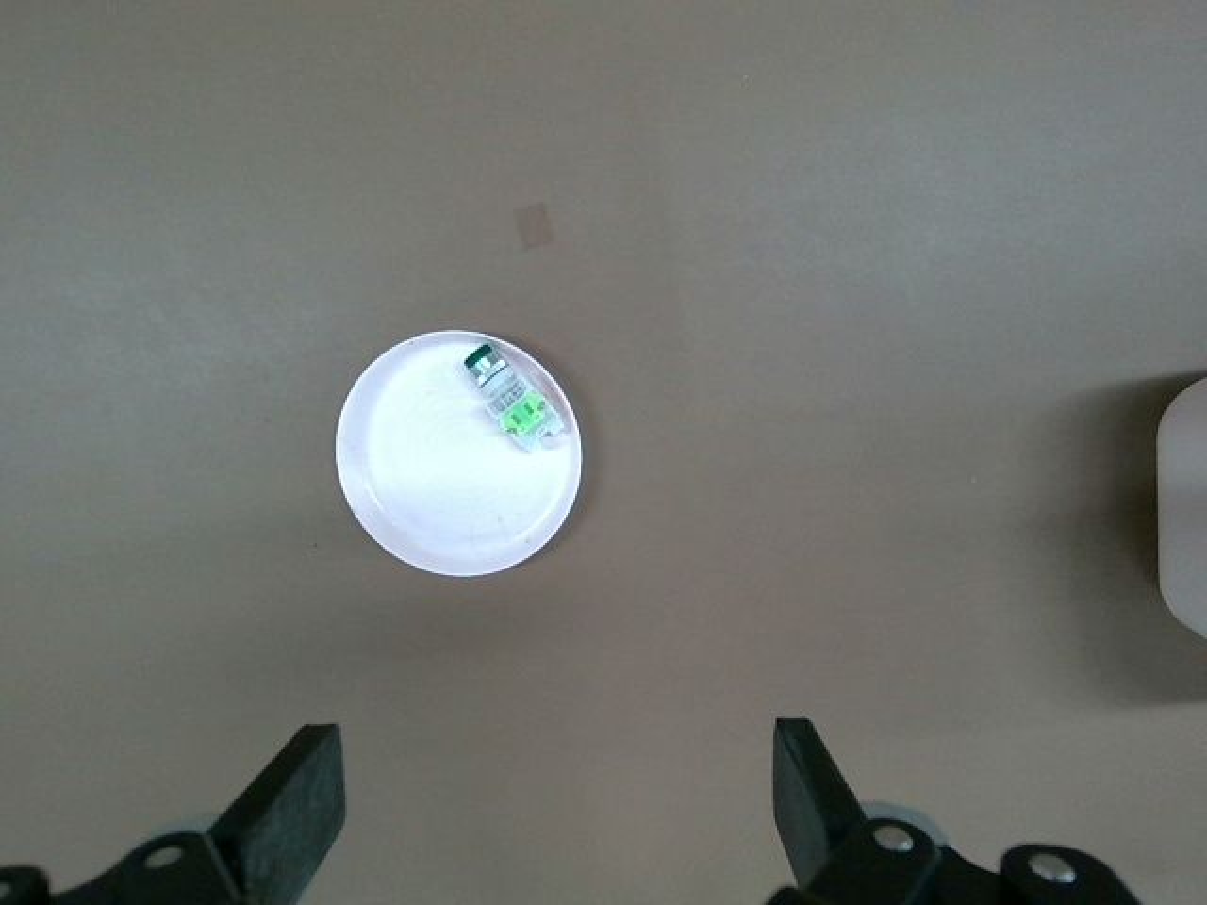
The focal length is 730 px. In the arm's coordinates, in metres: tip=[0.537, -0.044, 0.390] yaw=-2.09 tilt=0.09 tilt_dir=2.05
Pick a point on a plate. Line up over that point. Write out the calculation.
Plate: pixel (442, 489)
Going straight down, the gripper lands at: (621, 457)
Offset right in the picture ≈ -0.138 m
Offset up in the picture ≈ -0.022 m
Picture right, in the arm's axes = (cos(yaw), sin(yaw)) = (cos(-2.09), sin(-2.09)) = (-0.496, -0.868)
Picture up, in the arm's axes = (-sin(yaw), cos(yaw)) = (0.868, -0.496)
Move = offset right · picture right + offset up · picture up = -0.138 · (-0.496, -0.868) + (-0.022) · (0.868, -0.496) = (0.049, 0.131) m
Target = tip + move = (0.537, -0.044) + (0.049, 0.131) = (0.586, 0.087) m
Distance to move = √(0.049² + 0.131²) = 0.140 m
Already lined up (within 0.02 m)? 0.140 ≥ 0.02, so no
